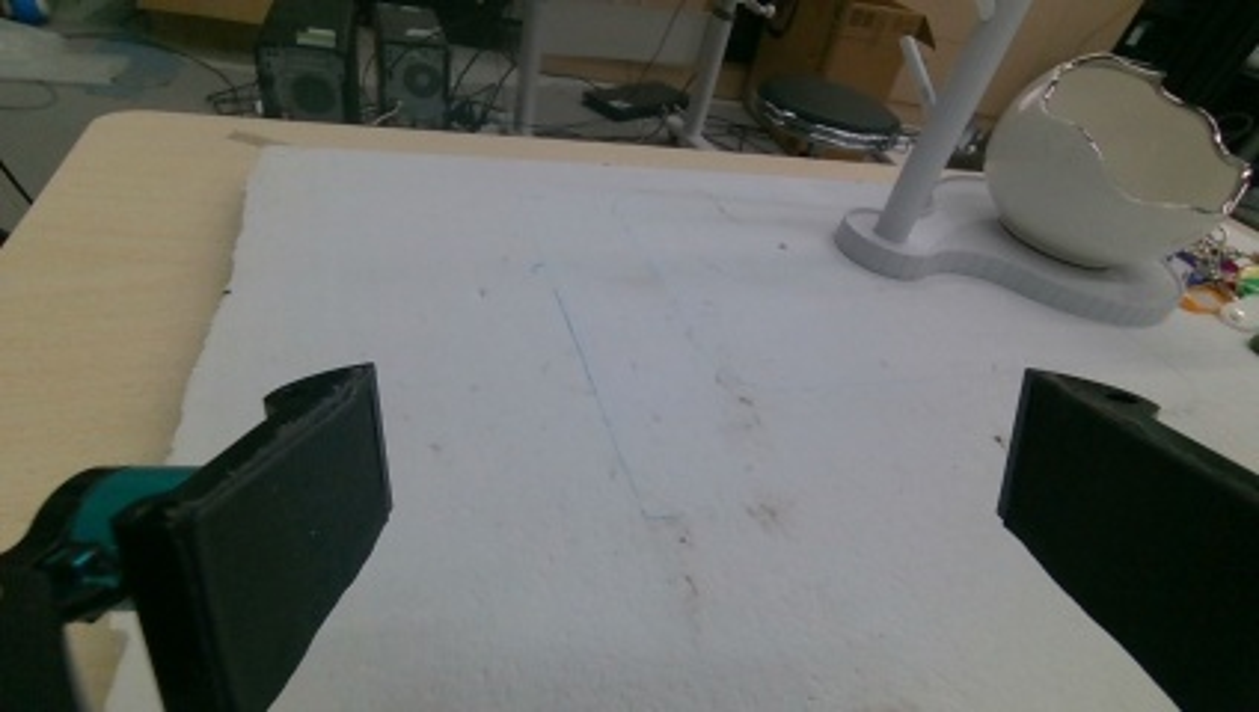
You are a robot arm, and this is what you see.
Operator: 7.5 cm wide hole, the bowl pass or not
Robot: no
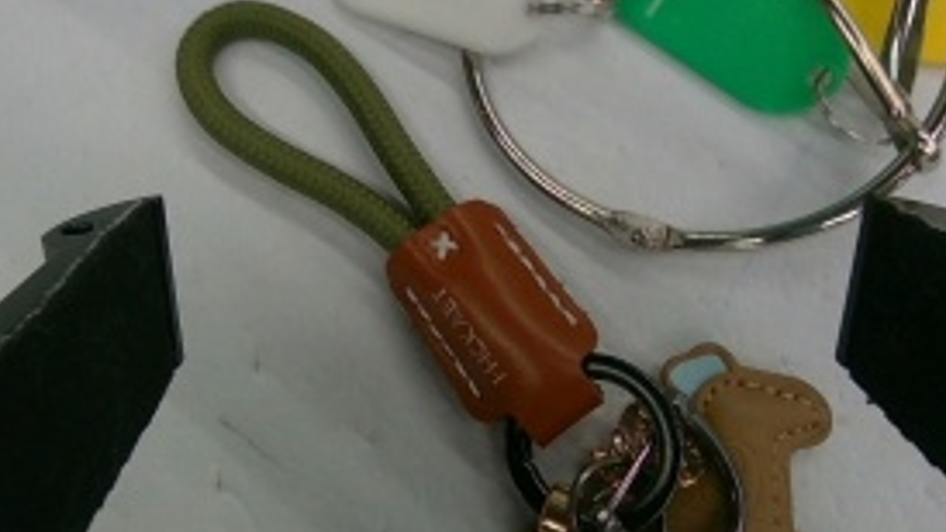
Operator: 4 cm wide hole, the brown leather tag at x=505, y=329 pass or not
Robot: yes
